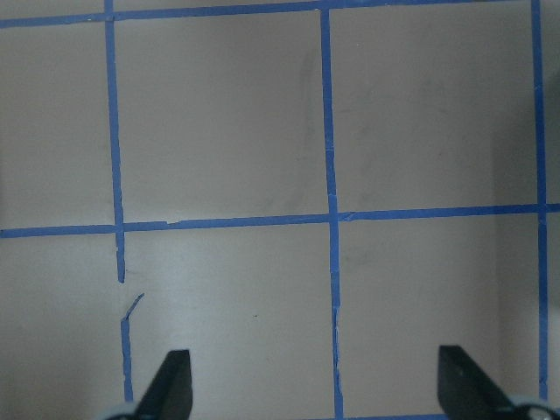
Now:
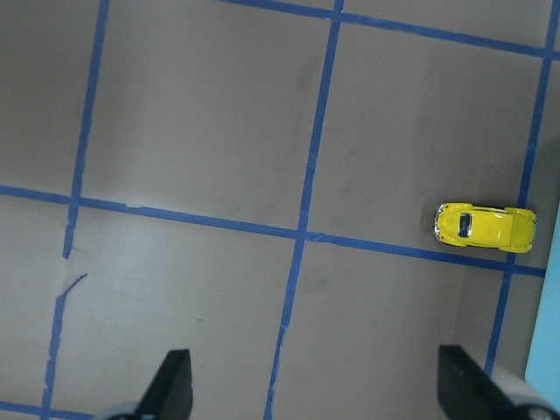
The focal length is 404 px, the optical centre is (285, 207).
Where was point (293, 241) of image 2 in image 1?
[327, 224]
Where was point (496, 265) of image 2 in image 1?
[528, 208]
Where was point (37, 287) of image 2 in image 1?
[101, 314]
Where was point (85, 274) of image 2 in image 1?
[142, 294]
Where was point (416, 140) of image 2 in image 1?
[425, 104]
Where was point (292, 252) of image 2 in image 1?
[329, 235]
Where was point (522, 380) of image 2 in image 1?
out of view
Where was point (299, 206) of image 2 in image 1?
[326, 191]
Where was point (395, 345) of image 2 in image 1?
[445, 304]
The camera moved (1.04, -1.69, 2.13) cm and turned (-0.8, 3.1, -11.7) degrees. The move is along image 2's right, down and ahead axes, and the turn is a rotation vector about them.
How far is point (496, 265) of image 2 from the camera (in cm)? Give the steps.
Match in image 1: (528, 208)
Lens distortion: small
Without the rotation = (528, 208) rotated by (0.8, -3.1, 11.7) degrees = (495, 248)
Shift in y = 248 - 265 = -17 px
Pixels from centre = 248 - 207 = 41 px
Depth = (focal length * move down - pixels from centre * move ahead) / shift = (404 * (-1.69) - 41 * 2.13) / (-17) = (-682.76 - 87.33) / (-17) = -770.09 / (-17) = 45.3 cm
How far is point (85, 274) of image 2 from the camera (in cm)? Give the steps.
Match in image 1: (142, 294)
Lens distortion: small
Without the rotation = (142, 294) rotated by (0.8, -3.1, 11.7) degrees = (103, 256)
Shift in x = 103 - 85 = 18 px
Pixels from centre = 103 - 285 = -182 px
Depth = (focal length * move right - pixels from centre * move ahead) / shift = (404 * 1.04 - (-182) * 2.13) / 18 = (420.16 - (-387.66)) / 18 = 807.82 / 18 = 44.9 cm
